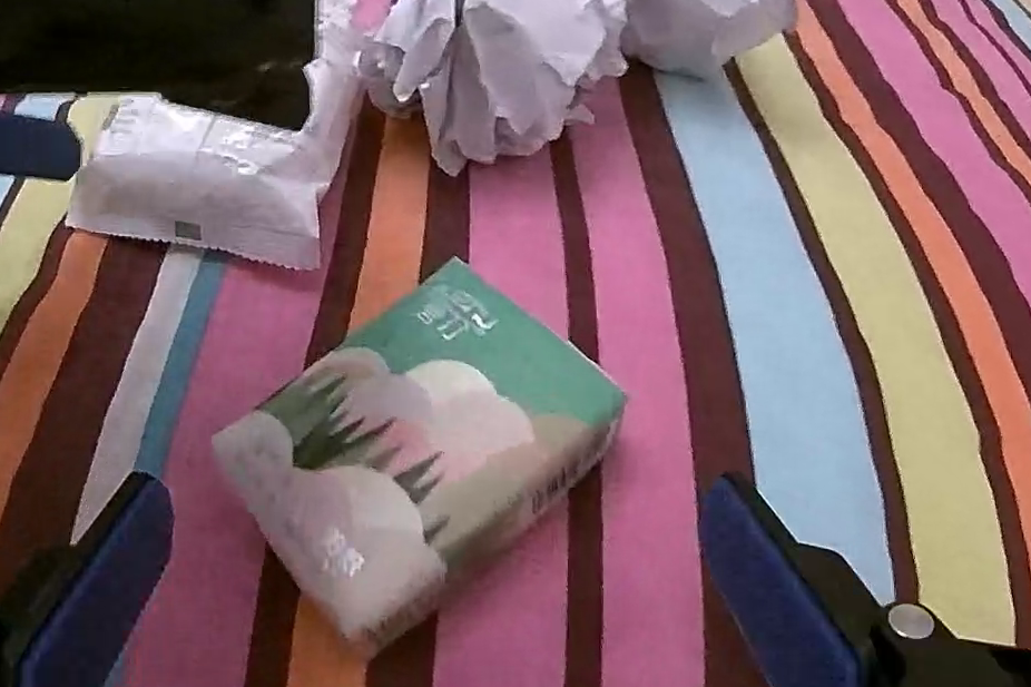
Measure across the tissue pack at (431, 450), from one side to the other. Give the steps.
True size ≈ 5.3 cm
Edge pixels: (347, 338), (505, 548)
Size in the image = √((505 − 347)² + (548 − 338)²) = 263 px
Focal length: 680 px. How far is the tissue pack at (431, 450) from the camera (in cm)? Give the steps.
Distance = focal length × true size / size in the image = 680 × 5.3 / 263 = 13.7 cm
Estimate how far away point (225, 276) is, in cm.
18.6
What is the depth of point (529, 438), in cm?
12.5
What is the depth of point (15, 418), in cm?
15.9
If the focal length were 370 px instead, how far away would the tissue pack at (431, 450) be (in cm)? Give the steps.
Distance = focal length × true size / size in the image = 370 × 5.3 / 263 = 7.5 cm
